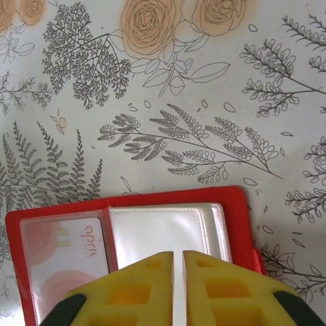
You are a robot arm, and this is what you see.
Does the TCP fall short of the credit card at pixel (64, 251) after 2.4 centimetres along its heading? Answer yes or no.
Yes

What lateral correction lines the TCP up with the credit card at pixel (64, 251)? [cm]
Left by 7.1 centimetres

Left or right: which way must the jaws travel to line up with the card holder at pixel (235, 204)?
Right

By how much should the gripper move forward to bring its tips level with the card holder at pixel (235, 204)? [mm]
Approx. 37 millimetres

